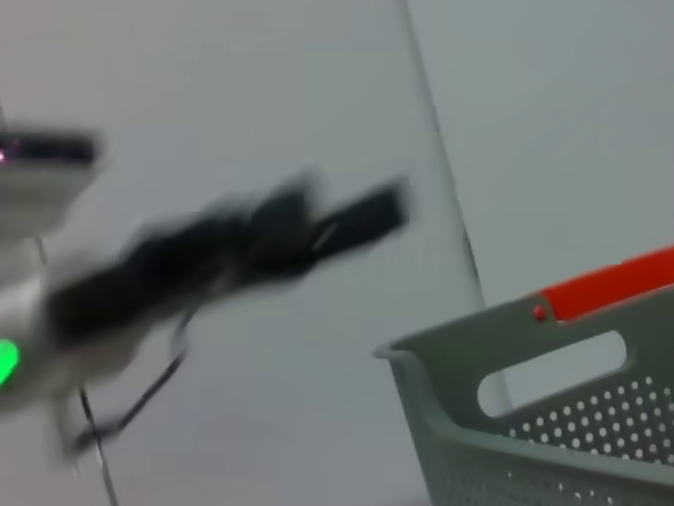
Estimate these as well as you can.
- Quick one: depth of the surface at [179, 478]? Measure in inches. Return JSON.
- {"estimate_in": 33.9}
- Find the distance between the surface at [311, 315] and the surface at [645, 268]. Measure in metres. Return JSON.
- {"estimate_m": 0.354}
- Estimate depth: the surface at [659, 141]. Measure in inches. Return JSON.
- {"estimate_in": 27.2}
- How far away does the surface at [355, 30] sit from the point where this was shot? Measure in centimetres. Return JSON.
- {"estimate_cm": 93.1}
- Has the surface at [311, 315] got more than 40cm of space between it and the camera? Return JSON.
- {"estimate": true}
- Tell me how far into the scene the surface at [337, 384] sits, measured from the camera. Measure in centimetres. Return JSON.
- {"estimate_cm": 90.9}
